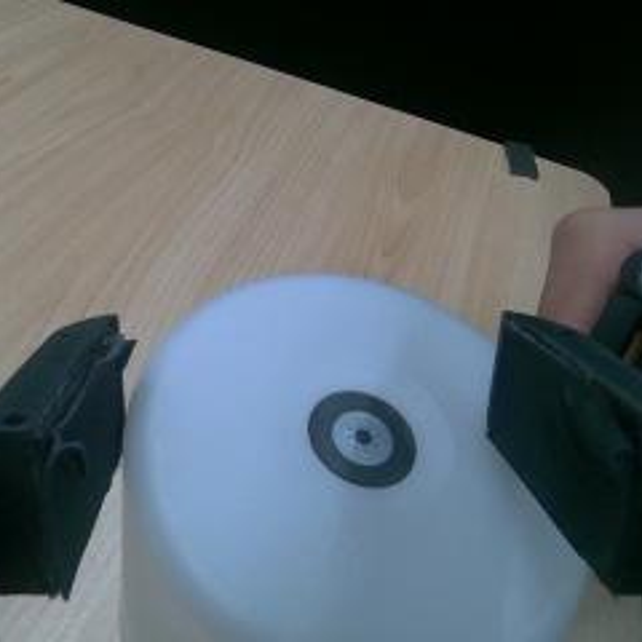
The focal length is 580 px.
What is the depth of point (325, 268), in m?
0.313
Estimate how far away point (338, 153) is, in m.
0.394
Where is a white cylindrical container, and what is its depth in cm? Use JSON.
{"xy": [335, 517], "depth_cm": 7.8}
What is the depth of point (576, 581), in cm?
7.6
